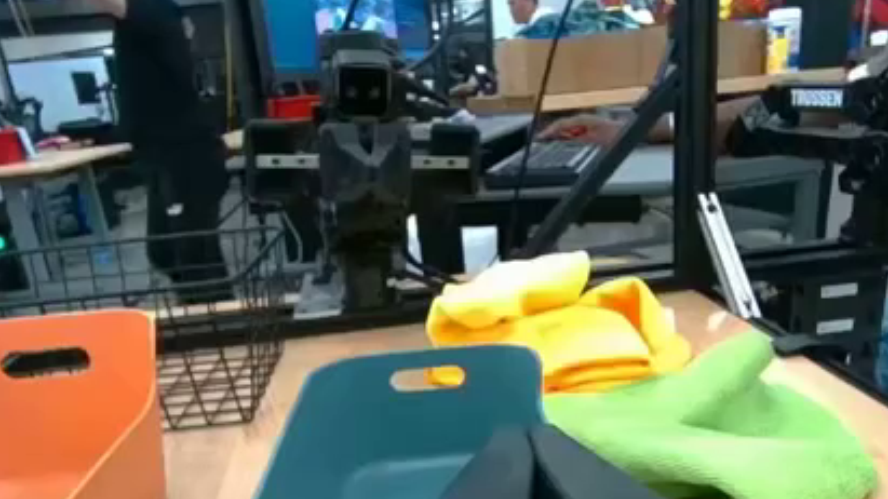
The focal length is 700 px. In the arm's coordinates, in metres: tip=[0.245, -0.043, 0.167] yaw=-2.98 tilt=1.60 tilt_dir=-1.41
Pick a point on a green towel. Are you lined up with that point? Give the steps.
Green towel: at (720, 437)
Spot straight below the gripper: below the picture
Error right in the picture ≈ 0.124 m
Error up in the picture ≈ 0.266 m
Picture right, in the arm's axes = (cos(yaw), sin(yaw)) = (cos(-2.98), sin(-2.98)) = (-0.987, -0.161)
Picture up, in the arm's axes = (-sin(yaw), cos(yaw)) = (0.161, -0.987)
Move = error right × picture right + error up × picture up = 0.124 × (-0.987, -0.161) + 0.266 × (0.161, -0.987) = (-0.080, -0.283) m
New position = tip + move = (0.245, -0.043) + (-0.080, -0.283) = (0.165, -0.326) m
Distance to move = √((-0.080)² + (-0.283)²) = 0.294 m
Lined up (within 0.02 m)? 0.294 ≥ 0.02, so no
